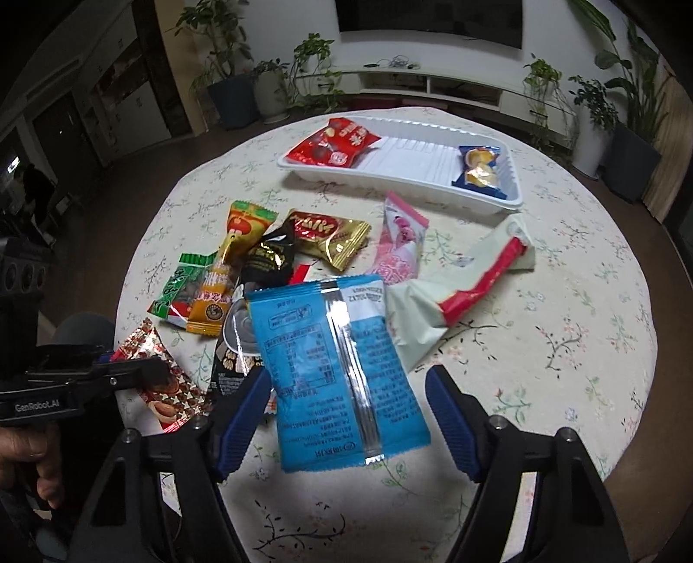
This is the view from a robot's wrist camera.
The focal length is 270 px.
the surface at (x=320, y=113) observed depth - 5 ft.
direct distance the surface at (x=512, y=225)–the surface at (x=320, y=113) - 7 ft.
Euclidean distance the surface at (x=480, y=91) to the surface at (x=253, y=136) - 6 ft.
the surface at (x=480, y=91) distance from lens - 4 ft.
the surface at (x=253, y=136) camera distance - 6 ft.
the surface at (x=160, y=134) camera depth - 7 ft.
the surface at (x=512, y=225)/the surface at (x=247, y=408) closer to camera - The surface at (x=247, y=408).
